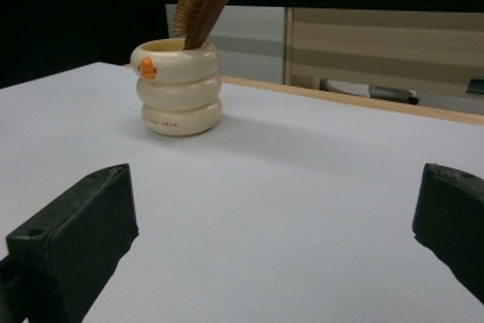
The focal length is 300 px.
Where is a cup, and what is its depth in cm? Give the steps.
Pixel: (178, 82)
Endpoints: (136, 91), (221, 83)
Size in the image = √((221 − 136)² + (91 − 83)²) = 85 px
Actual size ≈ 9.9 cm
Distance from the camera = focal length × actual size / size in the image = 300 × 9.9 / 85 = 34.9 cm
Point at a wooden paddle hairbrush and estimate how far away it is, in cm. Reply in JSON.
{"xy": [205, 10], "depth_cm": 29.8}
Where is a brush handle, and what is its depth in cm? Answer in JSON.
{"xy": [196, 35], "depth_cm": 31.6}
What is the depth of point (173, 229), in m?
0.24
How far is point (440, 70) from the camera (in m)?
1.25
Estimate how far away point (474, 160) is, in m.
0.31
